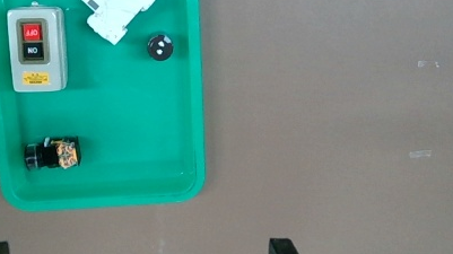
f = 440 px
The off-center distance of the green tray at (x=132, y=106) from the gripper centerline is 0.038 m to the left.
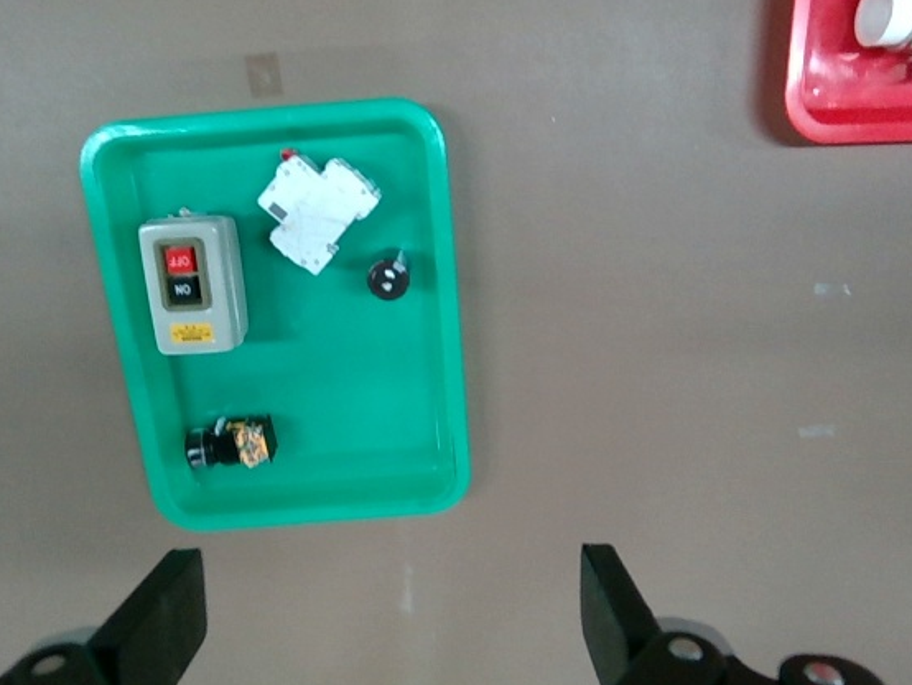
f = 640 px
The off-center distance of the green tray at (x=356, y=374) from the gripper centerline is 0.056 m to the left.
